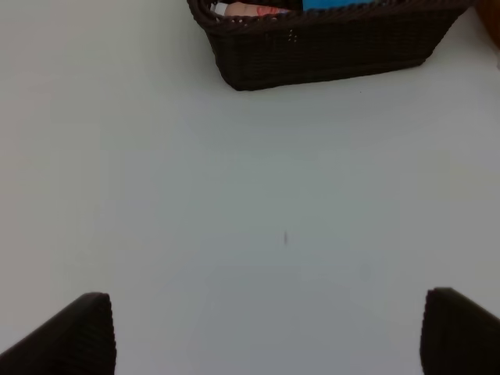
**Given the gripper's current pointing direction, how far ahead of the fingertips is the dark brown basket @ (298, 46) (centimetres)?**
About 26.8 cm, forward only.

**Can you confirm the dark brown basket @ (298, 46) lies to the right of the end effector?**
yep

